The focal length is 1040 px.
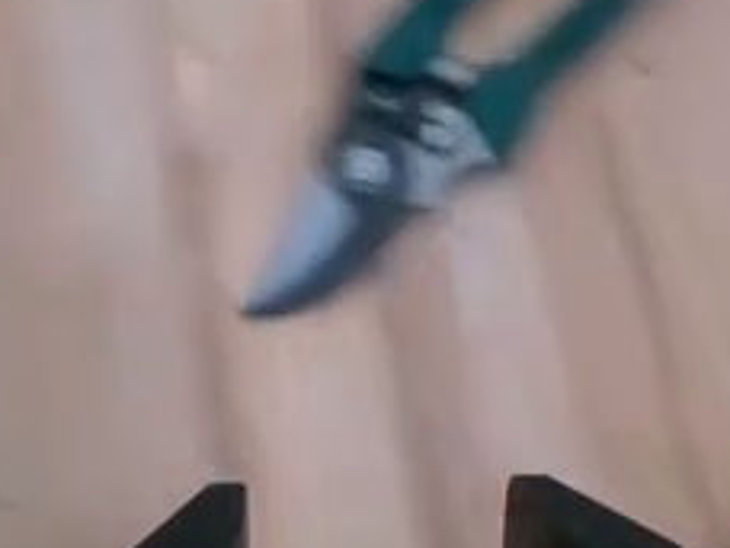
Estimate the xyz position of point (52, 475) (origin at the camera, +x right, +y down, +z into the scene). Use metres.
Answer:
(-0.078, 0.050, 0.250)

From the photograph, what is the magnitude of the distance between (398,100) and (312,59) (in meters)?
0.032

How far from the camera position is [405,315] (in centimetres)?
27.0

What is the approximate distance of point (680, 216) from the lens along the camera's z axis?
285 mm

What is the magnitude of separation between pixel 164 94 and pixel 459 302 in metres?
0.101

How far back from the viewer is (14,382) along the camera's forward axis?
25.9cm

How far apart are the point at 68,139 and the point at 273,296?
0.075 m

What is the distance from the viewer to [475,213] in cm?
28.2

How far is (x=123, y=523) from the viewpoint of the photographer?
0.810ft

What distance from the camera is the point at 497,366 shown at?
0.873ft

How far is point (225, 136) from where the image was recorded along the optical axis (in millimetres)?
288

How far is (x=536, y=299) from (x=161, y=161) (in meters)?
0.107

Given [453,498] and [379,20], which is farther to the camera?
[379,20]

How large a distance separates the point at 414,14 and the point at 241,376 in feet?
0.364

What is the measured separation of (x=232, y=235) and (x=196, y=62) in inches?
2.16

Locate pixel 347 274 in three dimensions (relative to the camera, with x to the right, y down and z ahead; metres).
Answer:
(-0.005, 0.000, 0.272)

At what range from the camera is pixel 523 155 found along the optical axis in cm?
28.9

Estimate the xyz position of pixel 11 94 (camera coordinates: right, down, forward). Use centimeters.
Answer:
(-10.1, -5.1, 29.0)

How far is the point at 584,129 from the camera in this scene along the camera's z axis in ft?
0.963
